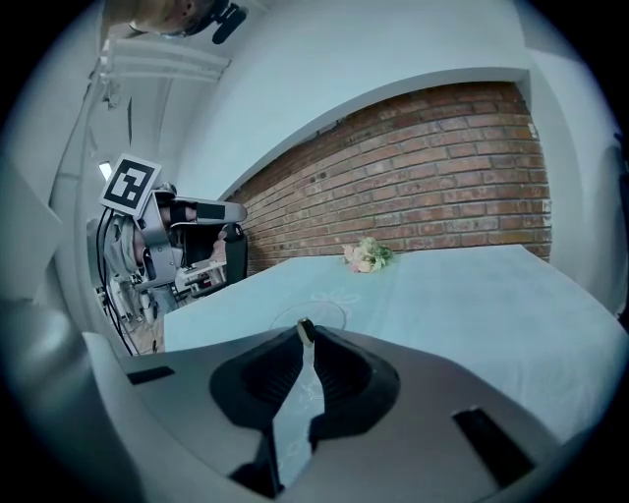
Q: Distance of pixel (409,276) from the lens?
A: approx. 37.6cm
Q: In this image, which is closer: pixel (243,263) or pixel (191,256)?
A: pixel (191,256)
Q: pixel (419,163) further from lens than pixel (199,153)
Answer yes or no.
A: no
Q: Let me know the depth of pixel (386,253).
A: approx. 51.9cm
